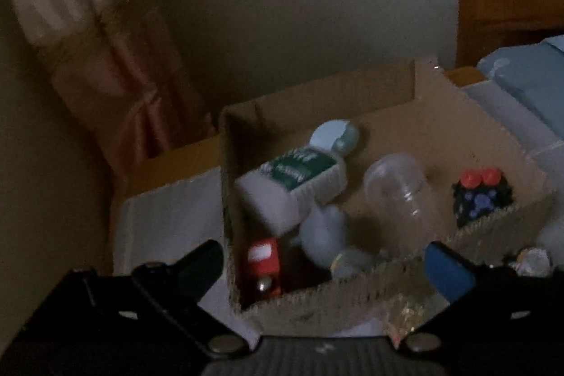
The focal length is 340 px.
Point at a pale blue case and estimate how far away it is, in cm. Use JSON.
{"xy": [335, 135], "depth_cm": 36.1}
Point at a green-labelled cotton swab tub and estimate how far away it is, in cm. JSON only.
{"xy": [296, 172], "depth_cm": 28.1}
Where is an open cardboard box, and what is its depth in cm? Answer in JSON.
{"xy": [454, 114], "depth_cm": 35.2}
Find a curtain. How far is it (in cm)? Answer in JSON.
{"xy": [80, 11], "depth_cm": 35.9}
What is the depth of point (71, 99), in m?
0.46
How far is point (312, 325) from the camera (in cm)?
22.1
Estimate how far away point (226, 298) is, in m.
0.27
